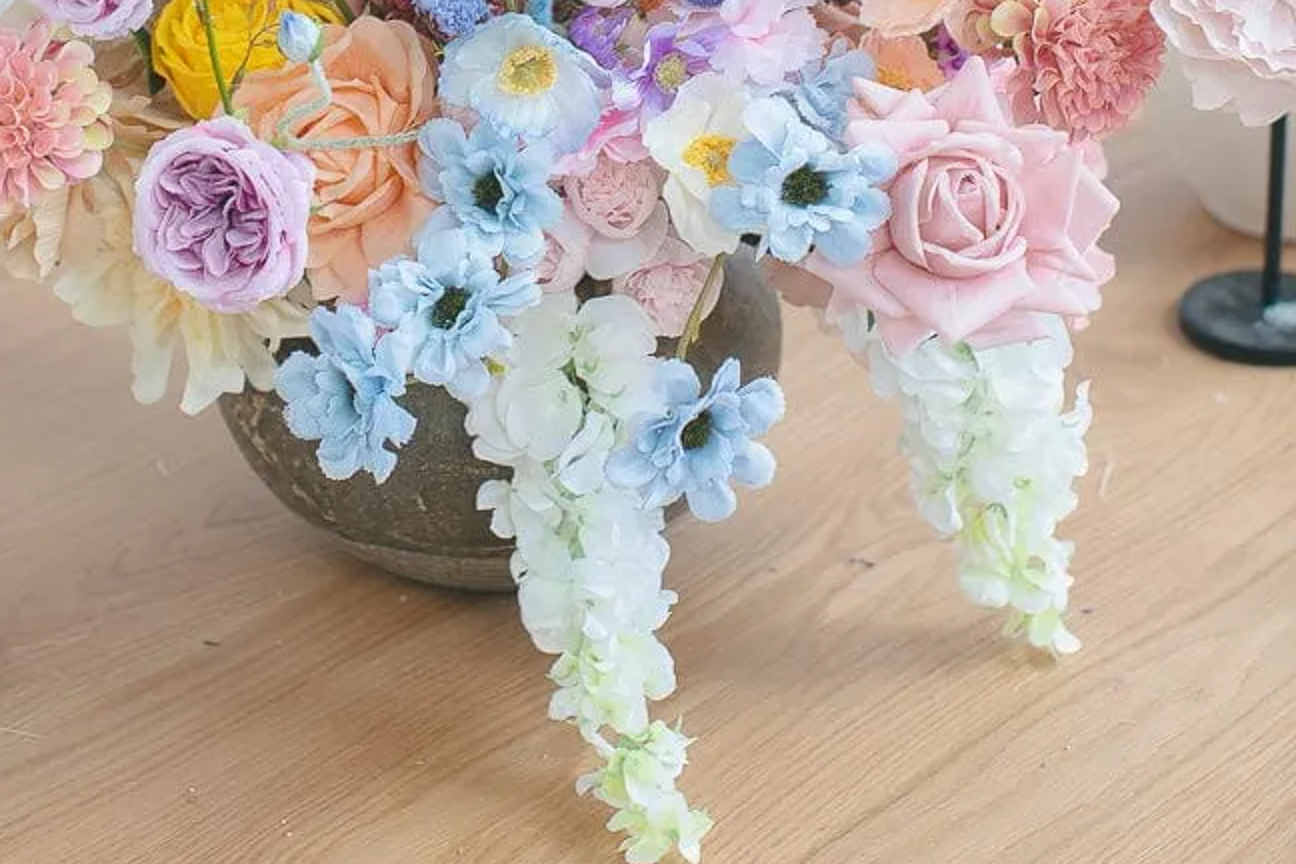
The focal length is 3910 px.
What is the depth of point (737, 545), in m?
1.545
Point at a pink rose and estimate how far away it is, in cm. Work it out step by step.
Position in the image: (975, 221)
Edges: (951, 81), (1001, 345)
Apparent size = √((1001 - 951)² + (345 - 81)²) = 269 px
Real size ≈ 9.0 cm
Distance from the camera = focal length × real size / apparent size = 3910 × 9.0 / 269 = 130.8 cm
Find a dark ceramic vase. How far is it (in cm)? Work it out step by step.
Position in the image: (449, 463)
Edges: (305, 521), (777, 331)
Apparent size = √((777 - 305)² + (521 - 331)²) = 509 px
Real size ≈ 18.8 cm
Distance from the camera = focal length × real size / apparent size = 3910 × 18.8 / 509 = 144.4 cm
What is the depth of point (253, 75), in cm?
135.6
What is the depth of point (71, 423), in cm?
166.4
